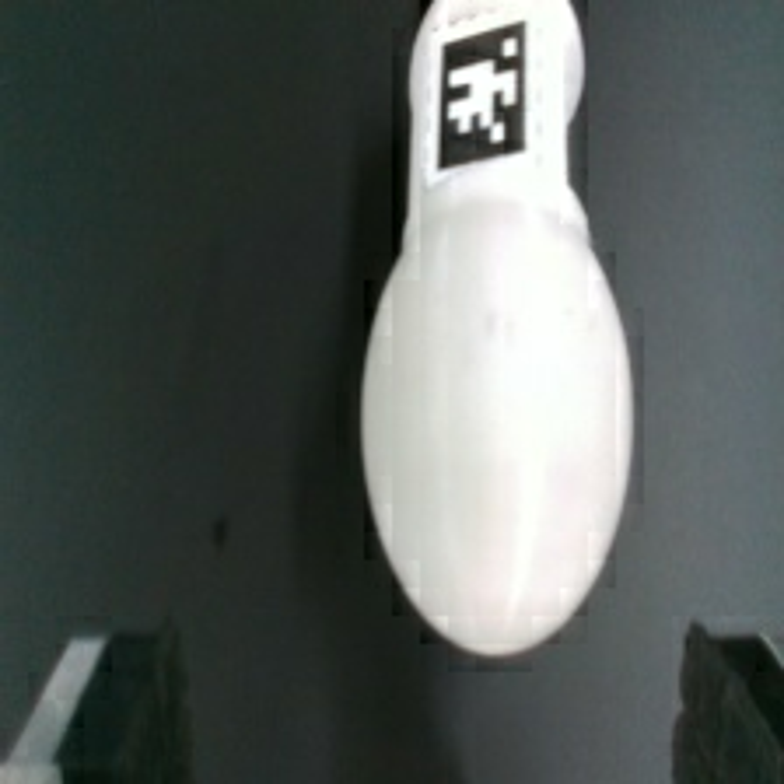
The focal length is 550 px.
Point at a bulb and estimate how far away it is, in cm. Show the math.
Position in the image: (502, 421)
Edges: (372, 329), (621, 329)
Span in the image = 621 − 372 = 249 px
Physical span ≈ 5.3 cm
Distance = focal length × physical span / span in the image = 550 × 5.3 / 249 = 11.7 cm
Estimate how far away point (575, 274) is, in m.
0.112
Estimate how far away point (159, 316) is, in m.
0.162
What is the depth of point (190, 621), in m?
0.152
